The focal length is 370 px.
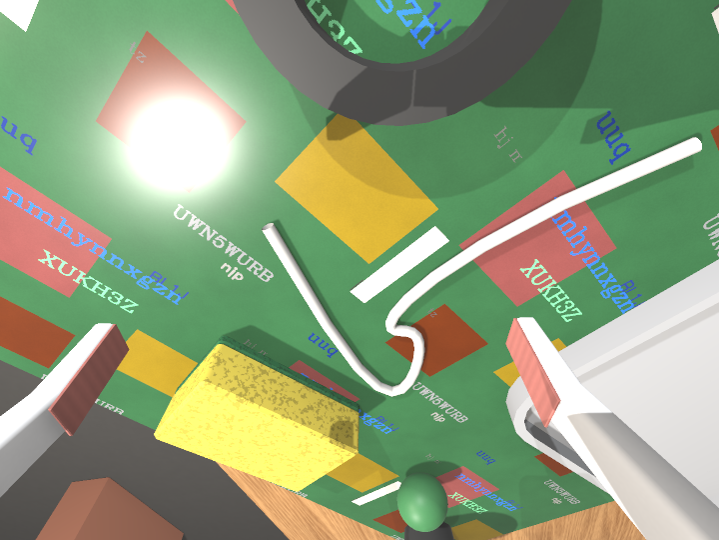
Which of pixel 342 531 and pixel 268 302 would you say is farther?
pixel 342 531

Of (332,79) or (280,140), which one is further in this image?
(280,140)

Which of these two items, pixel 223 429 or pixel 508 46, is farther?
pixel 223 429

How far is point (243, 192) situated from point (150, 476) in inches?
110.39

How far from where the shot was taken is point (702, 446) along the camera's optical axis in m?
0.289

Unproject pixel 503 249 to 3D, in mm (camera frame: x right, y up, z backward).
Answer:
(76, 11, -192)

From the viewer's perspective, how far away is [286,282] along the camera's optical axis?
20.7cm

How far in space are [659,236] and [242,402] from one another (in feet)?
0.788

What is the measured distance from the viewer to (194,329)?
0.230 meters

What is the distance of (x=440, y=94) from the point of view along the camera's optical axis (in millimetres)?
128

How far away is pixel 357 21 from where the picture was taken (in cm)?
13.6

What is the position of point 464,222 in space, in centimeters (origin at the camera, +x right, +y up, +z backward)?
(5.3, 2.4, -18.3)

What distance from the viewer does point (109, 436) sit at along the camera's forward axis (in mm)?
2042

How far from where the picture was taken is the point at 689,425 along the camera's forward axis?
274 mm

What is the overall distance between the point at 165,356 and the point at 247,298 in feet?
0.269

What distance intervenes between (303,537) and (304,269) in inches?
14.73

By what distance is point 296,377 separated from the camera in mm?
247
